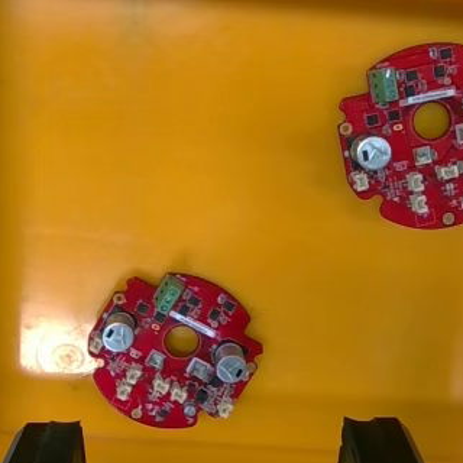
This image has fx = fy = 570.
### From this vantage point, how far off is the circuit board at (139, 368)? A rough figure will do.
31 cm

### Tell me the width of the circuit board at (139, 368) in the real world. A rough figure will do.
9 cm

